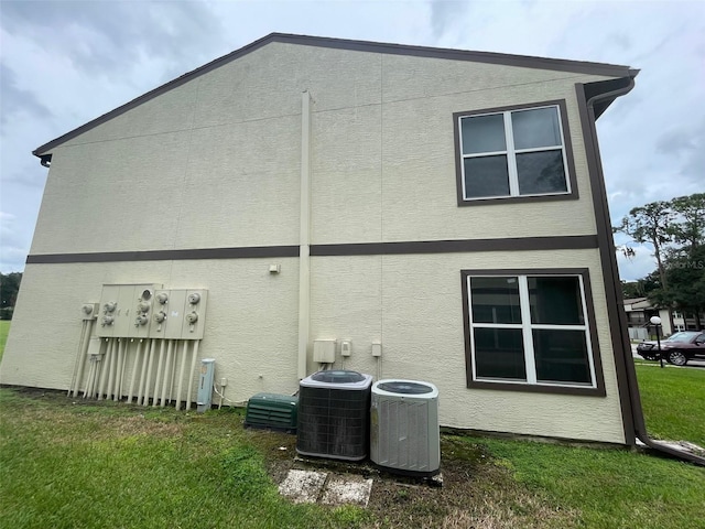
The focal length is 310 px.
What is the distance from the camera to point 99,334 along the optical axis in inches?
215

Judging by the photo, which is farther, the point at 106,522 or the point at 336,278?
the point at 336,278

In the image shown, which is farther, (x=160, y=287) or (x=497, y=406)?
(x=160, y=287)

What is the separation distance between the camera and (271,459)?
10.6ft

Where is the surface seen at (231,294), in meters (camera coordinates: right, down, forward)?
(-2.07, 0.52, 5.24)

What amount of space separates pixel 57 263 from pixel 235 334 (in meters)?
4.43

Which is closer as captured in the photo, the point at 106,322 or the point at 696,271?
the point at 106,322

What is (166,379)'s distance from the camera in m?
5.16

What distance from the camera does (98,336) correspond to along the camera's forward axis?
18.0 feet

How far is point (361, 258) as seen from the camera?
15.9 ft

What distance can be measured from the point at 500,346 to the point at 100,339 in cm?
672

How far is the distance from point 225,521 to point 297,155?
4.97 metres

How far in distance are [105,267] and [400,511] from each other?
6.63 meters

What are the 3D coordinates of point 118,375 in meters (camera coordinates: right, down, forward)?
(-4.13, 1.95, 5.39)

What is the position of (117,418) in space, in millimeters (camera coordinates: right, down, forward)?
(-3407, 2226, 4426)

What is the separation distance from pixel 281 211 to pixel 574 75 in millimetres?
4970

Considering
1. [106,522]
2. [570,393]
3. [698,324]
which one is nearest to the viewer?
[106,522]

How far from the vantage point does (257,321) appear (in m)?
5.05

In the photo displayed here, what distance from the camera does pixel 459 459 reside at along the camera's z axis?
331 cm

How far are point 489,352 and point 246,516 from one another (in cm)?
337

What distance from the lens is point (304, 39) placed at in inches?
229

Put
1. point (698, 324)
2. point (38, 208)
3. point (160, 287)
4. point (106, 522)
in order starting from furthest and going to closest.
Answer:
point (698, 324)
point (38, 208)
point (160, 287)
point (106, 522)

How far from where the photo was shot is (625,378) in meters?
3.76
